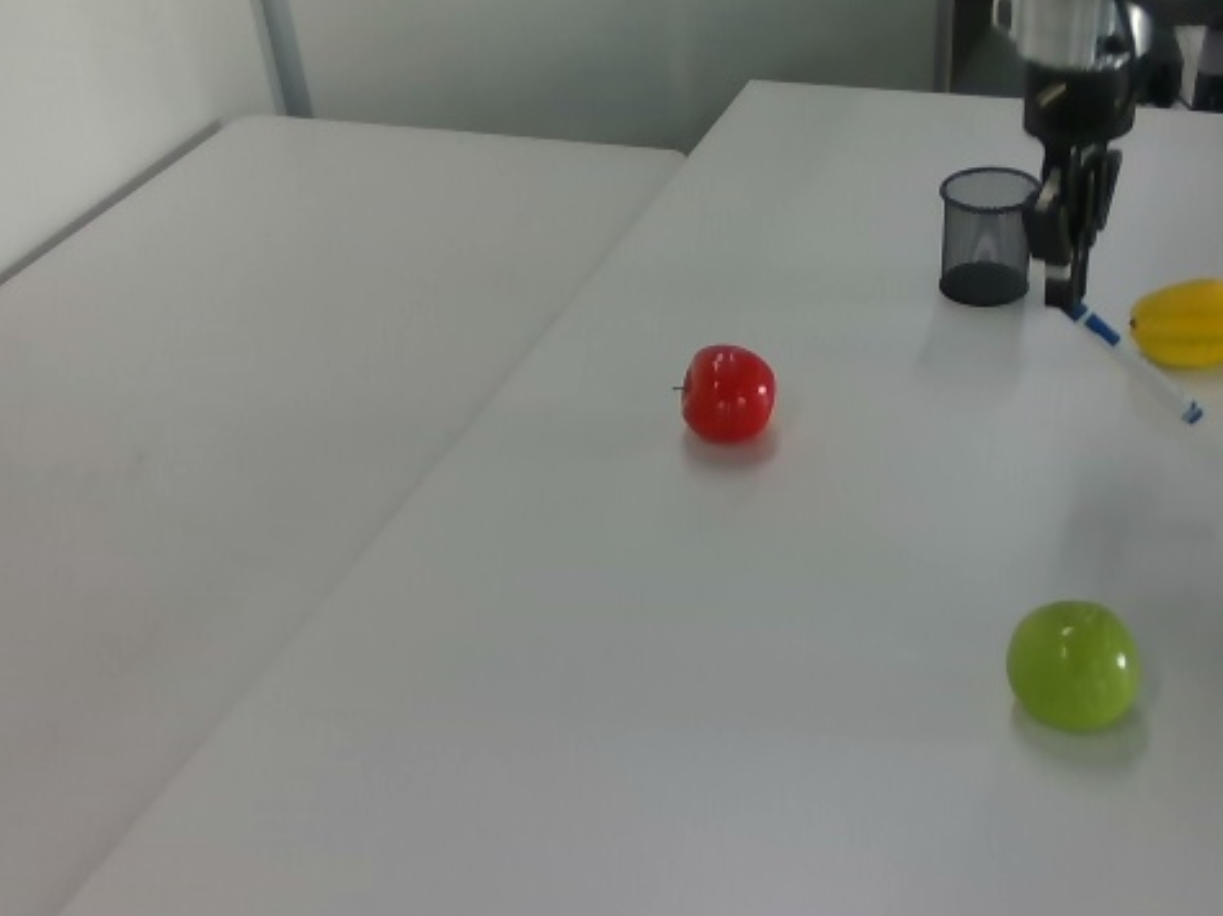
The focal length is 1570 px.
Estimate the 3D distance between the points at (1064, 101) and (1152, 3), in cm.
14.1
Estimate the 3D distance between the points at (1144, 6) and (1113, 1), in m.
0.090
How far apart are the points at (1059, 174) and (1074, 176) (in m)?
0.012
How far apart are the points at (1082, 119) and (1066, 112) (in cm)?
1.2
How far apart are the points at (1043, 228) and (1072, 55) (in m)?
0.118
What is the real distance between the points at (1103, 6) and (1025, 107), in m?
0.093
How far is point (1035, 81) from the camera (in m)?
1.056
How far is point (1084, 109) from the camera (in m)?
1.045
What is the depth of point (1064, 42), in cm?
102.1
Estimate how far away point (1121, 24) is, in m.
1.012
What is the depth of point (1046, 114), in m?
1.059
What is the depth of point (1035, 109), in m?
1.065
